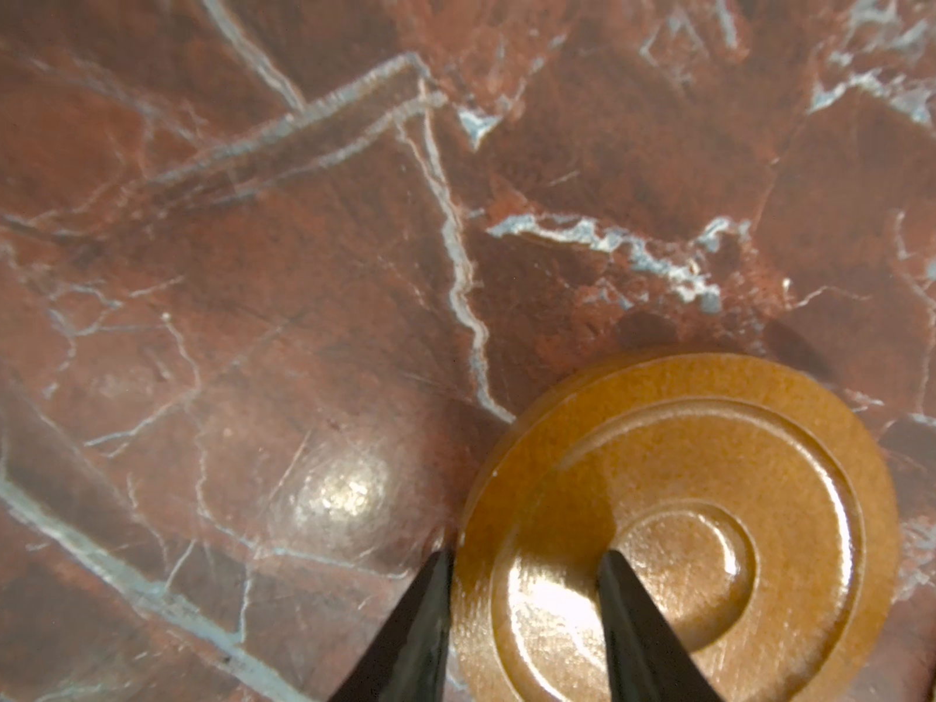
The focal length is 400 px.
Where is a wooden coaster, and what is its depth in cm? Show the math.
Pixel: (698, 461)
Edges: (464, 527), (897, 527)
Size in the image = 897 − 464 = 433 px
Actual size ≈ 10.3 cm
Depth = focal length × actual size ÷ size in the image = 400 × 10.3 ÷ 433 = 9.5 cm
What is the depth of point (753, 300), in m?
0.09
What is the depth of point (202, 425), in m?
0.09
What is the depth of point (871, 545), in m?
0.10
